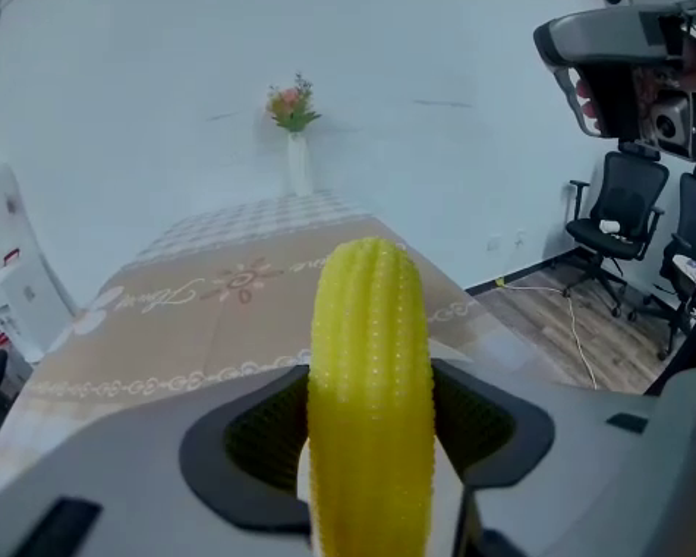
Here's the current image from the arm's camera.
### Relative to the camera, is the spot at pixel x=449, y=273 farther off than the cob at x=371, y=414?
Yes.

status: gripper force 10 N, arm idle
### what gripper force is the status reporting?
The status reports a gripper force of 10 N.

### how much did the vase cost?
can't tell from the photo

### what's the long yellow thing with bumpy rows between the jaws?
It's an ear of corn, probably a toy one.

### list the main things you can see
corn, gripper, table, tablecloth, vase of flowers, office chairs, cable

